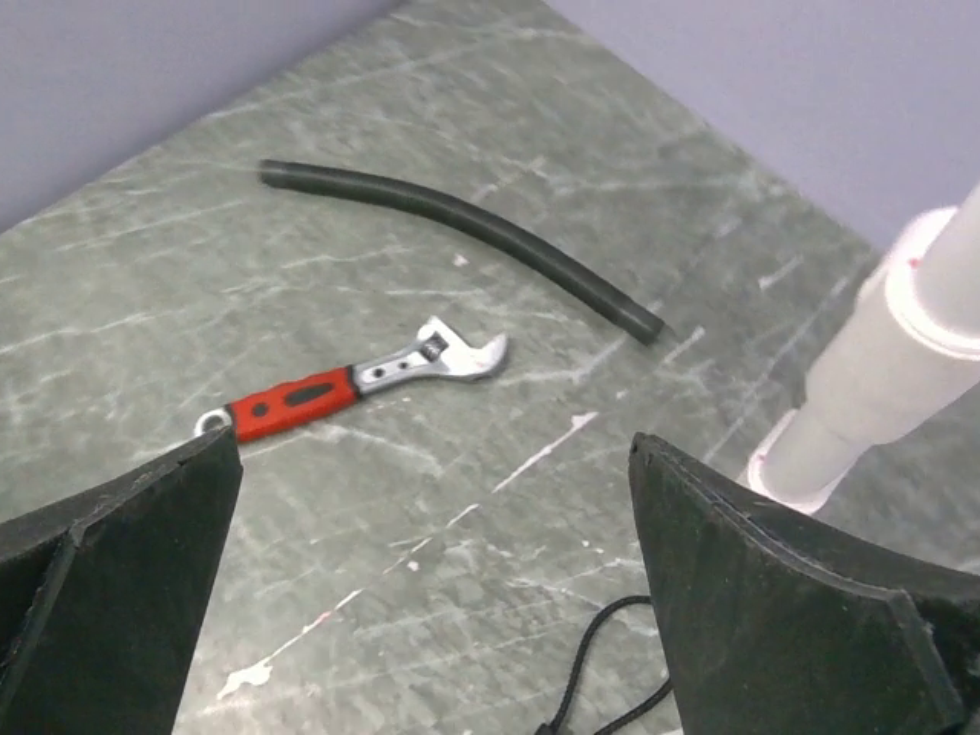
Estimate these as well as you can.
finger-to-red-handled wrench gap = 38 cm
